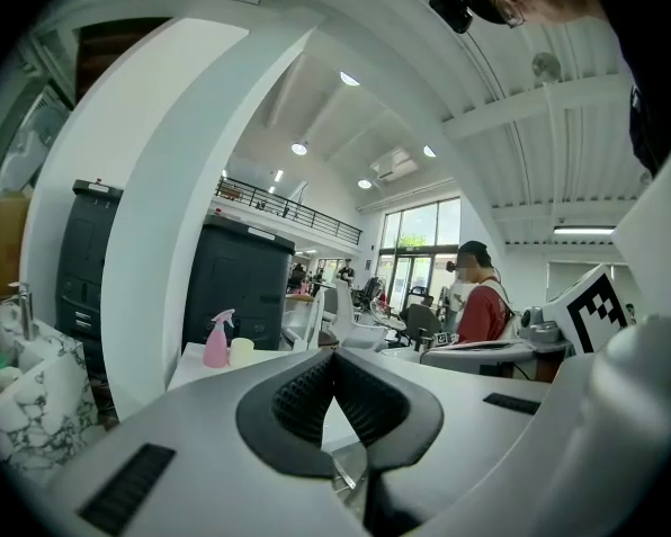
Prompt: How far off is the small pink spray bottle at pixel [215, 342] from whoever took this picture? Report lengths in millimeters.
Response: around 485 millimeters

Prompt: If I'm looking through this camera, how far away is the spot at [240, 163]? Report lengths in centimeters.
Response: around 506.9 centimeters

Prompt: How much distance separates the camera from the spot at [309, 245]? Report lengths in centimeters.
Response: around 689.2 centimeters

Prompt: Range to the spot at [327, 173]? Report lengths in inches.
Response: around 259.2 inches

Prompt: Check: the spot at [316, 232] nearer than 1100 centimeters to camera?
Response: yes

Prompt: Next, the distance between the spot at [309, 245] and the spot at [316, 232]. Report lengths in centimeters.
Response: around 64.7 centimeters

